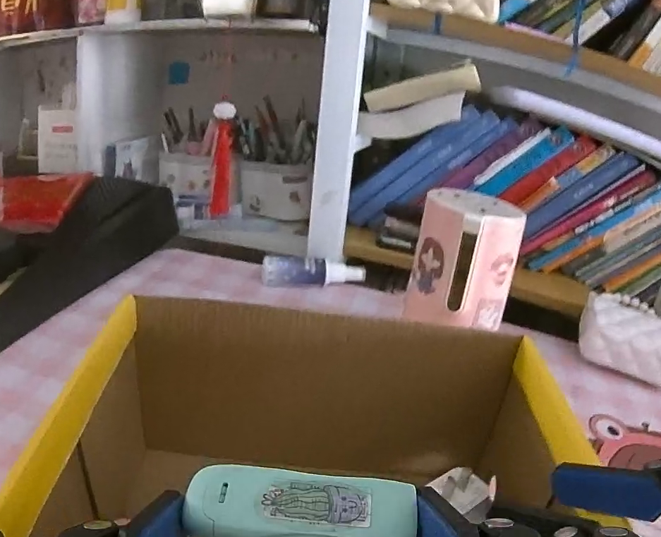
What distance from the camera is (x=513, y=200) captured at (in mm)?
627

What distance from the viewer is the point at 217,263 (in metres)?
0.64

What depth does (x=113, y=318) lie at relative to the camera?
10.25 inches

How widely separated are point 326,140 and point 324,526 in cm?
50.6

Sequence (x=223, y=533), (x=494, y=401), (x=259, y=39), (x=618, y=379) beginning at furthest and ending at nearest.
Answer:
(x=259, y=39)
(x=618, y=379)
(x=494, y=401)
(x=223, y=533)

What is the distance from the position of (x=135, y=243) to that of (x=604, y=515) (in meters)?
0.59

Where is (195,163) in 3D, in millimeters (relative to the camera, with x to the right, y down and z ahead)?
(-210, -172, 808)

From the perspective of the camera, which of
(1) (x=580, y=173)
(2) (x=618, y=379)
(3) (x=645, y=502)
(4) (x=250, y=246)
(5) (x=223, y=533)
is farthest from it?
(4) (x=250, y=246)

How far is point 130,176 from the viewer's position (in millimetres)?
832

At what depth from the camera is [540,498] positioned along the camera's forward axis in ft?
0.77

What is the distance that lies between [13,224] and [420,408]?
1.744 ft

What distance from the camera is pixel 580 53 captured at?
48.9cm

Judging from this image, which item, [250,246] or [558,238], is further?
[250,246]

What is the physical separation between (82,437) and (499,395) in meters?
0.24

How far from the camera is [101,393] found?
23.3 cm

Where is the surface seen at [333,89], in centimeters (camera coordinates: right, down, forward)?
(0.5, -19.7, 55.7)

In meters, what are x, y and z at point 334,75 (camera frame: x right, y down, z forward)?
(0.006, -0.213, 0.551)

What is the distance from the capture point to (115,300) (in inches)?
20.54

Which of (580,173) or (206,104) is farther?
(206,104)

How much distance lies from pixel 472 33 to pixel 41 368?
543 mm

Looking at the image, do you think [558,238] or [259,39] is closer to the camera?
[558,238]

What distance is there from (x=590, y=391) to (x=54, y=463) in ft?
1.56

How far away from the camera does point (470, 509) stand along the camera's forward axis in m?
0.25
